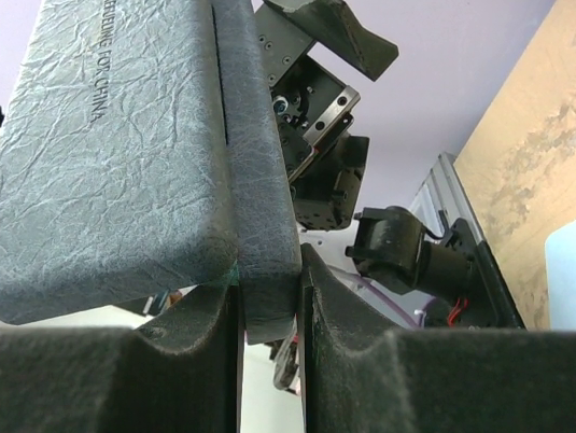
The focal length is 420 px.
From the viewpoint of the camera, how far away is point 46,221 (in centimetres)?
9.8

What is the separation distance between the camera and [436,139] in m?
0.729

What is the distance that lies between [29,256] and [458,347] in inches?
3.70

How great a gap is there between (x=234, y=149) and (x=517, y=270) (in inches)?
16.65

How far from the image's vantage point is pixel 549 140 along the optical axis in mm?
476

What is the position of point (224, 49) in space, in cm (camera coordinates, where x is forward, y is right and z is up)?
(15.3, -2.3, 6.1)

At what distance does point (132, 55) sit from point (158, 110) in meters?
0.030

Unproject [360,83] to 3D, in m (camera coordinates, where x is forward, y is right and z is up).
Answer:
(0.701, 0.120, 0.222)

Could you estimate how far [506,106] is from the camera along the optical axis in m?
0.602

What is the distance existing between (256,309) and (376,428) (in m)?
0.083

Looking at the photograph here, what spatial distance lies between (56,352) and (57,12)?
0.164 metres

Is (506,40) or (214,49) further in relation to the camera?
(506,40)

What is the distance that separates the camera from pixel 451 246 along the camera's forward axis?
0.582 metres

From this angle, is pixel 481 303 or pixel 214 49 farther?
pixel 481 303

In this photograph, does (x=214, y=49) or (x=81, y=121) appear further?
(x=214, y=49)

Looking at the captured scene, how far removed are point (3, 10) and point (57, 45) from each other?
0.791 meters

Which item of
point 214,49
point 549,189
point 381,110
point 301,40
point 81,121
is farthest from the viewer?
point 381,110

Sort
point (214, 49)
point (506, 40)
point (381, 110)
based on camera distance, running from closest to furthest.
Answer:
point (214, 49), point (506, 40), point (381, 110)

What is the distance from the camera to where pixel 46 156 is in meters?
0.110

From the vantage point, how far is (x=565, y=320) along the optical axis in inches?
14.43

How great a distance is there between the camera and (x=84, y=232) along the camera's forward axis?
0.096m

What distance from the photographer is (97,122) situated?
0.384ft

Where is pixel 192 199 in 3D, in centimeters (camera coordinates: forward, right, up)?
(9.9, -2.3, 0.4)
